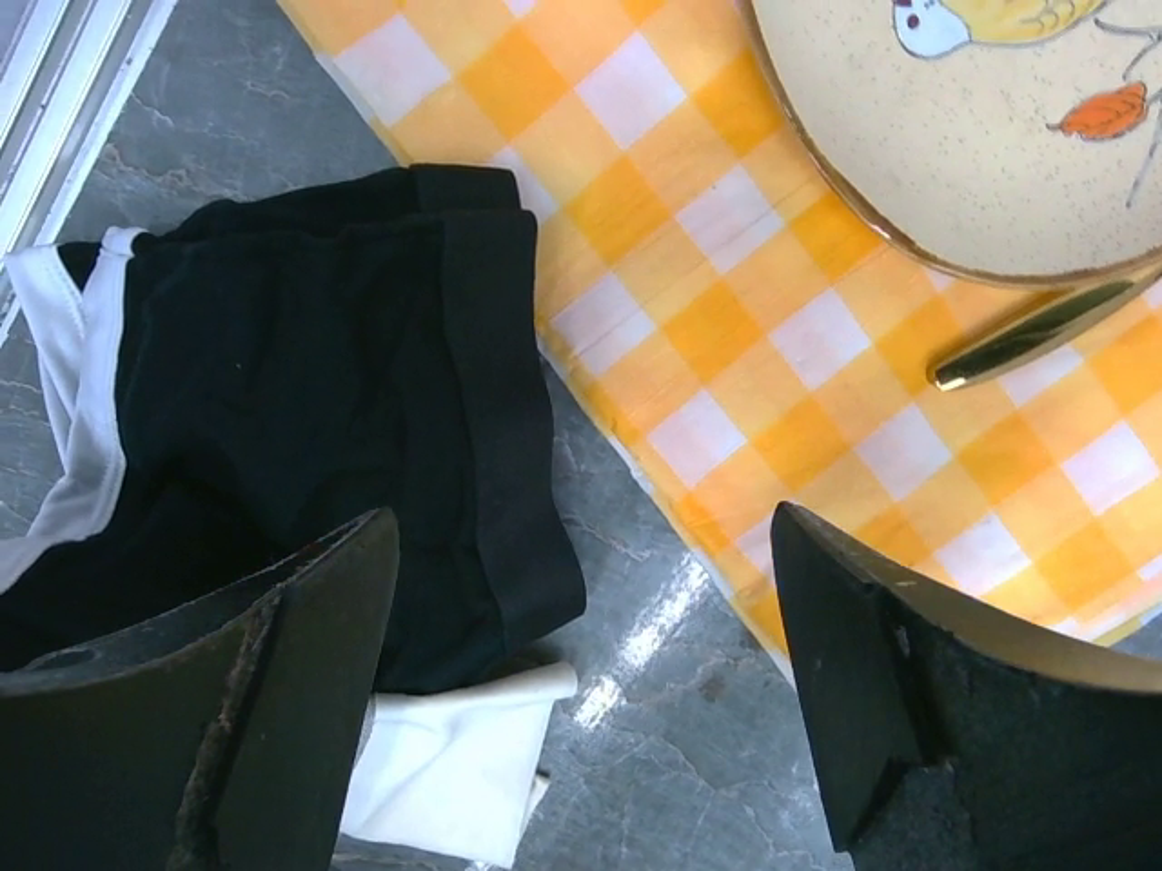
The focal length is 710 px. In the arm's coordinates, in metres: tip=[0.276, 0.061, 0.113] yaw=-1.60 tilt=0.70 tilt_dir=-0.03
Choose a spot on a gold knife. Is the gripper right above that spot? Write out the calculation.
Gold knife: at (1035, 336)
Spot straight below the gripper: (587, 439)
Gap right in the picture: about 0.149 m
Gap up in the picture: about 0.034 m
Picture right, in the arm's axes = (cos(yaw), sin(yaw)) = (cos(-1.60), sin(-1.60)) = (-0.029, -1.000)
Picture up, in the arm's axes = (-sin(yaw), cos(yaw)) = (1.000, -0.029)
Move = gap right * picture right + gap up * picture up = 0.149 * (-0.029, -1.000) + 0.034 * (1.000, -0.029) = (0.030, -0.150) m
New position = tip + move = (0.276, 0.061) + (0.030, -0.150) = (0.306, -0.089) m
Distance to move = sqrt(0.030^2 + (-0.150)^2) = 0.153 m
Lined up (within 0.02 m)? 0.153 >= 0.02, so no
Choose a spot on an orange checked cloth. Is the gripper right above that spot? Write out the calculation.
Orange checked cloth: at (727, 327)
Spot straight below the gripper: (587, 439)
Gap right in the picture: about 0.046 m
Gap up in the picture: about 0.038 m
Picture right, in the arm's axes = (cos(yaw), sin(yaw)) = (cos(-1.60), sin(-1.60)) = (-0.029, -1.000)
Picture up, in the arm's axes = (-sin(yaw), cos(yaw)) = (1.000, -0.029)
Move = gap right * picture right + gap up * picture up = 0.046 * (-0.029, -1.000) + 0.038 * (1.000, -0.029) = (0.037, -0.047) m
New position = tip + move = (0.276, 0.061) + (0.037, -0.047) = (0.313, 0.014) m
Distance to move = sqrt(0.037^2 + (-0.047)^2) = 0.060 m
Lined up (within 0.02 m)? 0.060 >= 0.02, so no
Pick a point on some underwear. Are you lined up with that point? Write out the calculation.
Underwear: at (309, 400)
Spot straight below the gripper: (587, 439)
Gap right in the picture: about -0.072 m
Gap up in the picture: about 0.022 m
Picture right, in the arm's axes = (cos(yaw), sin(yaw)) = (cos(-1.60), sin(-1.60)) = (-0.029, -1.000)
Picture up, in the arm's axes = (-sin(yaw), cos(yaw)) = (1.000, -0.029)
Move = gap right * picture right + gap up * picture up = -0.072 * (-0.029, -1.000) + 0.022 * (1.000, -0.029) = (0.024, 0.071) m
New position = tip + move = (0.276, 0.061) + (0.024, 0.071) = (0.300, 0.132) m
Distance to move = sqrt(0.024^2 + 0.071^2) = 0.075 m
Lined up (within 0.02 m)? 0.075 >= 0.02, so no
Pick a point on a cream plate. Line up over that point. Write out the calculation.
Cream plate: at (963, 146)
Spot straight below the gripper: (587, 439)
Gap right in the picture: about 0.116 m
Gap up in the picture: about 0.093 m
Picture right, in the arm's axes = (cos(yaw), sin(yaw)) = (cos(-1.60), sin(-1.60)) = (-0.029, -1.000)
Picture up, in the arm's axes = (-sin(yaw), cos(yaw)) = (1.000, -0.029)
Move = gap right * picture right + gap up * picture up = 0.116 * (-0.029, -1.000) + 0.093 * (1.000, -0.029) = (0.090, -0.119) m
New position = tip + move = (0.276, 0.061) + (0.090, -0.119) = (0.366, -0.058) m
Distance to move = sqrt(0.090^2 + (-0.119)^2) = 0.149 m
Lined up to begin with (within 0.02 m)? 0.149 >= 0.02, so no
